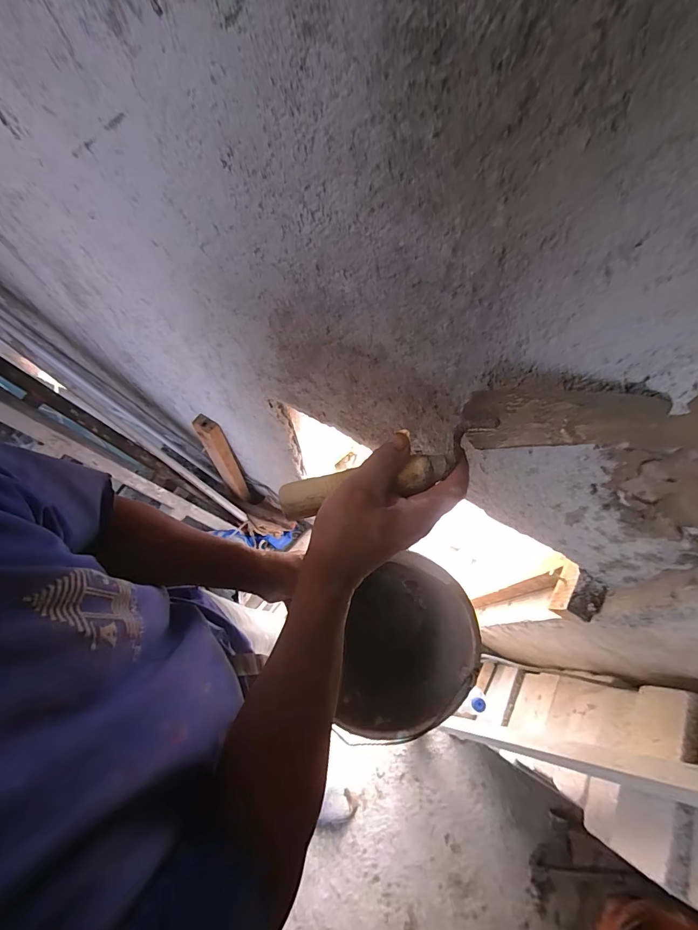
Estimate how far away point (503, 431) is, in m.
0.288
